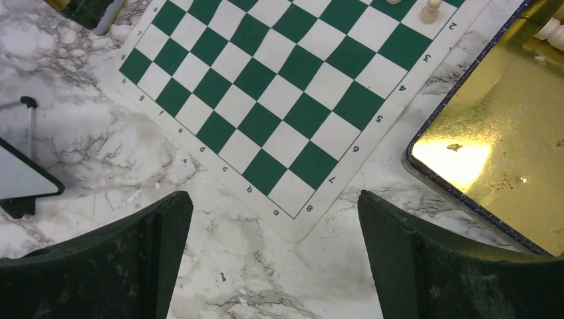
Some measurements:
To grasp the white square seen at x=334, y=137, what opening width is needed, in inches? 1.4 inches
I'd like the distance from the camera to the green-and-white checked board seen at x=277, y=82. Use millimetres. 313 millimetres
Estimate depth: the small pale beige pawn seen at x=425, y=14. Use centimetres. 27.5 centimetres
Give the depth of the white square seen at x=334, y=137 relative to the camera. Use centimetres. 29.1 centimetres
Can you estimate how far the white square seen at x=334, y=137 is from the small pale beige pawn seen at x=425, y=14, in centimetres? 14.6 centimetres
